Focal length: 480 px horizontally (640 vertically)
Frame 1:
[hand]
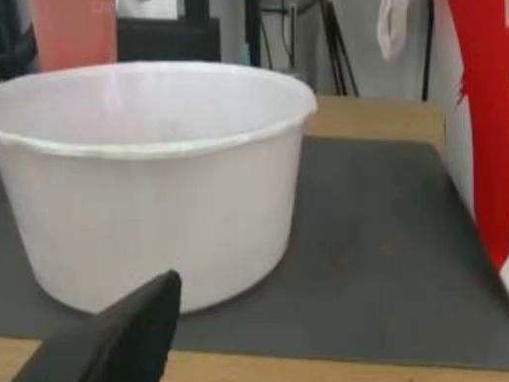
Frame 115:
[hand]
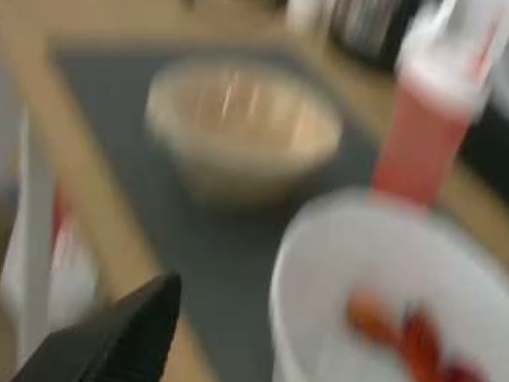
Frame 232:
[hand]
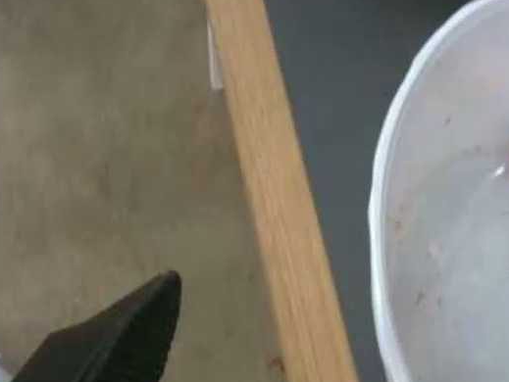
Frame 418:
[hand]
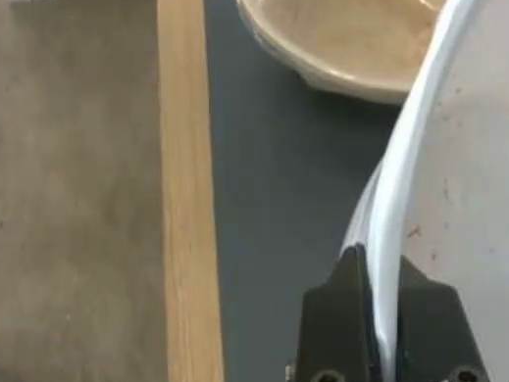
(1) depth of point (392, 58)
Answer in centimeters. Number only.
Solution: 40.3
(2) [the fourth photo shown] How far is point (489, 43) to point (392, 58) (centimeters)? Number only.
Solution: 24.1
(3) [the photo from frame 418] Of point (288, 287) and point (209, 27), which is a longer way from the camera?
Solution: point (209, 27)
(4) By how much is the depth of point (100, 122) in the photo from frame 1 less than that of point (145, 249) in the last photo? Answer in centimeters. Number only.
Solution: 74.5
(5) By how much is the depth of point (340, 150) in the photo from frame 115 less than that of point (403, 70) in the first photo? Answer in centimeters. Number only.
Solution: 245.7
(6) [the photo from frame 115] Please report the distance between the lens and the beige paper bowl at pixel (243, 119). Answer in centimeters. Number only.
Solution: 59.6
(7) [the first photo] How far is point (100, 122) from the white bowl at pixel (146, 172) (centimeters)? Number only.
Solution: 20.8
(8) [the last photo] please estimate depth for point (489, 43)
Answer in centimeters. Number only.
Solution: 16.8
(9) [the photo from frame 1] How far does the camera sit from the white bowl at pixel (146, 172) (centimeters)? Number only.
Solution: 27.3
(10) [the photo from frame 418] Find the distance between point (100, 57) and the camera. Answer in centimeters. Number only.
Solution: 141.0
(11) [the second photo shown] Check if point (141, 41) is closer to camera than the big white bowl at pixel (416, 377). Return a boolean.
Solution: False
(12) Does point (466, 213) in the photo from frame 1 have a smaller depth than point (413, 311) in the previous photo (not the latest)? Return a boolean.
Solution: False
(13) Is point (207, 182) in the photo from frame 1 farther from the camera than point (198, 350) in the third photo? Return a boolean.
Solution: False
